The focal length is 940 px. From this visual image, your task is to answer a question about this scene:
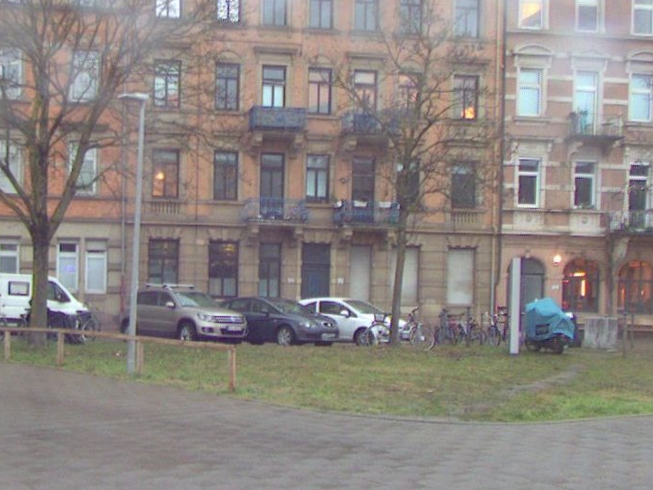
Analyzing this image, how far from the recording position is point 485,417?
1230 centimetres

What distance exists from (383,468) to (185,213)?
30.5 metres

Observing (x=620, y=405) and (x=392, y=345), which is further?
(x=392, y=345)

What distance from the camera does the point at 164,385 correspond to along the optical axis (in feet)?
45.4

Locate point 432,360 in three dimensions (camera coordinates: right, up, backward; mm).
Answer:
(2292, -2509, -21978)

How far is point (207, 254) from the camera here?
38.3 m

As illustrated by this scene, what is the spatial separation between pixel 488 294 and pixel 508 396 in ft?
89.0

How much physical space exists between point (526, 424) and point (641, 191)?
36708 mm

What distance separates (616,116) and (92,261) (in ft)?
76.0

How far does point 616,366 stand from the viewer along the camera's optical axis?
72.3 feet

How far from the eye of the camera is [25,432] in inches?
355

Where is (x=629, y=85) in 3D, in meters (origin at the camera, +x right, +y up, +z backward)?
(12.56, 6.44, -44.50)

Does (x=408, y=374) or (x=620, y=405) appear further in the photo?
(x=408, y=374)

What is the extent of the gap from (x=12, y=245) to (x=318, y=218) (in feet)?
41.3

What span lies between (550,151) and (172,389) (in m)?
32.7

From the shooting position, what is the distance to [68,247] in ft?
131

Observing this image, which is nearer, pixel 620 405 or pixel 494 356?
pixel 620 405

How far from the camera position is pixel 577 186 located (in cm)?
4358

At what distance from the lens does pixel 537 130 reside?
42984 millimetres

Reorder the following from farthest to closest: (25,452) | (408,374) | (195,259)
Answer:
1. (195,259)
2. (408,374)
3. (25,452)

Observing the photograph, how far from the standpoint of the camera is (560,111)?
4350 cm

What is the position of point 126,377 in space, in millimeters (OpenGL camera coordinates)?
(-3164, -2029, -14709)

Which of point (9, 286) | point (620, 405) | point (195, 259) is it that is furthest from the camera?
point (195, 259)
